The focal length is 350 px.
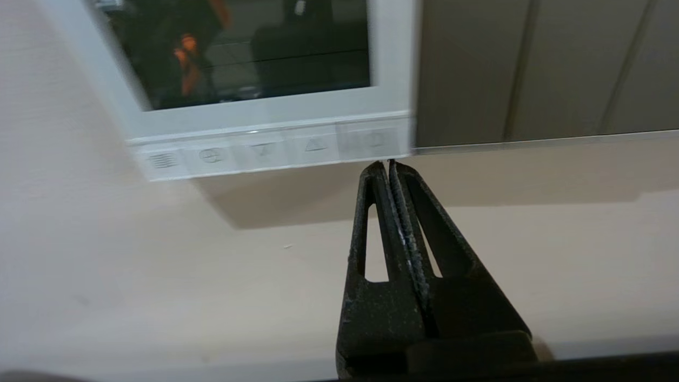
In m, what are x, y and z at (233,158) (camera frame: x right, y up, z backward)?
(-0.033, 0.010, -0.107)

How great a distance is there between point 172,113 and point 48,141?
0.059 meters

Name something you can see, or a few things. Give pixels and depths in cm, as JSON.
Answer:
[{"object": "buttons", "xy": [264, 151], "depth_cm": 10.6}, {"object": "panel", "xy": [393, 59], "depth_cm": 8.8}]

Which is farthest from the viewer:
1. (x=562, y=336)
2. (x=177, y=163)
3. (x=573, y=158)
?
(x=562, y=336)

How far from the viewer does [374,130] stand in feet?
0.331

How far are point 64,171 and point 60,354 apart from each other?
0.547 ft

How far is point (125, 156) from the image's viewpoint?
12.6 centimetres

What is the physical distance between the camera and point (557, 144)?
106mm

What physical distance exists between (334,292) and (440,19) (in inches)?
5.59

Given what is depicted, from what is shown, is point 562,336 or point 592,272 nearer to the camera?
point 592,272

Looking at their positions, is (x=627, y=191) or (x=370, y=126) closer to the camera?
(x=370, y=126)

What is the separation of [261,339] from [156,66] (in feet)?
0.593

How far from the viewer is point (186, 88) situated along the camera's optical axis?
9.3 centimetres

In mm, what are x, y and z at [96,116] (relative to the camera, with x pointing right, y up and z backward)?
(-80, 25, -115)

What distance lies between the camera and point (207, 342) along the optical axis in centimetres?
22.1

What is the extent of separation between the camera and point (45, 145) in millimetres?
122

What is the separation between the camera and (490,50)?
0.088 meters

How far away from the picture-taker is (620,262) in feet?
0.569
